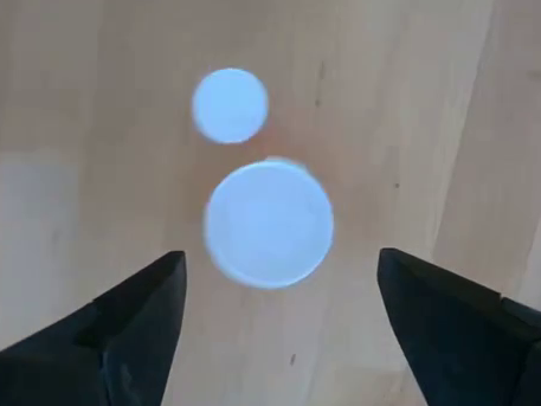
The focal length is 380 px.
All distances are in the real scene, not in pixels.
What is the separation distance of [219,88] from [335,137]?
3.22 inches

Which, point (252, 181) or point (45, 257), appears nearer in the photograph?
point (252, 181)

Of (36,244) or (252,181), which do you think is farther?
(36,244)

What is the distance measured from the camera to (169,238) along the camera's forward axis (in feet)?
0.67

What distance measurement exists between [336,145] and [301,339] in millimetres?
107

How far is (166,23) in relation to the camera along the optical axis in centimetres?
19.1

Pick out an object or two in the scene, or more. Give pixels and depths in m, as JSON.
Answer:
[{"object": "white cap", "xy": [268, 223], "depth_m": 0.137}, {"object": "small white-capped bottle", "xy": [230, 105], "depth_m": 0.138}]

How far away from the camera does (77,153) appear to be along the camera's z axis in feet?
0.65

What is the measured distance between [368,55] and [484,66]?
58 mm

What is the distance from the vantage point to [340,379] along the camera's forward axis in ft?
0.70

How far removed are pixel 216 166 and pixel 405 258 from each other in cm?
12.3

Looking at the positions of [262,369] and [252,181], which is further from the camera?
[262,369]

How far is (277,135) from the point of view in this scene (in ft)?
0.65

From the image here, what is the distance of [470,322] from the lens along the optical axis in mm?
72

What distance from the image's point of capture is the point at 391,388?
0.21m

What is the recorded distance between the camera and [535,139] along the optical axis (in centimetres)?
20.2

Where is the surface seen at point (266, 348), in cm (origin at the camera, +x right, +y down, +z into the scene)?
(-0.2, 8.1, 21.1)

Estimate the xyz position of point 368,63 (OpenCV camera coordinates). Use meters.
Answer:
(0.049, -0.070, 0.196)
